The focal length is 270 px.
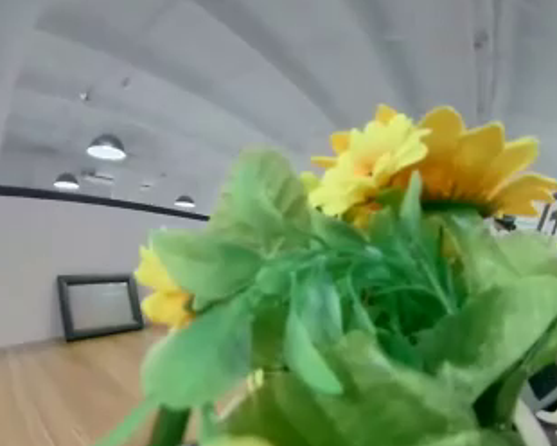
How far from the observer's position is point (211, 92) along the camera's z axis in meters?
4.526

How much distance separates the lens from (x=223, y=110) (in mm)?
5007

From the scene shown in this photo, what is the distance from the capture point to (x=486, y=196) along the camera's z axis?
92mm

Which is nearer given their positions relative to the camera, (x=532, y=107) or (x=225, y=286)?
(x=225, y=286)

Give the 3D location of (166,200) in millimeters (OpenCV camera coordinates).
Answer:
(-2561, -576, 6577)

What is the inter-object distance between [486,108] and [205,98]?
4.176 m

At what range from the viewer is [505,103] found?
2.986m

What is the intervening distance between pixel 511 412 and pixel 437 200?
0.084m

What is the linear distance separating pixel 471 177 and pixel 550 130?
16.436 feet

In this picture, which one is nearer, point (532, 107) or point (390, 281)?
point (390, 281)

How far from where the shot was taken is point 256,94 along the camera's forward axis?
15.008 feet

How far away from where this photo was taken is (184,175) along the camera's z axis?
686.8 centimetres

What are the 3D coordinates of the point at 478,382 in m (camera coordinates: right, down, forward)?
(0.056, 0.043, 0.053)

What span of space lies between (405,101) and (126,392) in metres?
4.738

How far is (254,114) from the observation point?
508.9cm

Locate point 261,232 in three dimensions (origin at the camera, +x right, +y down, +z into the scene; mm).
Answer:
(-6, 3, 99)

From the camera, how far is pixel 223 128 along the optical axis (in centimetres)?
552.4

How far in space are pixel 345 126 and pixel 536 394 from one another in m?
5.538

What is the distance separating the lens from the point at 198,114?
5.058m
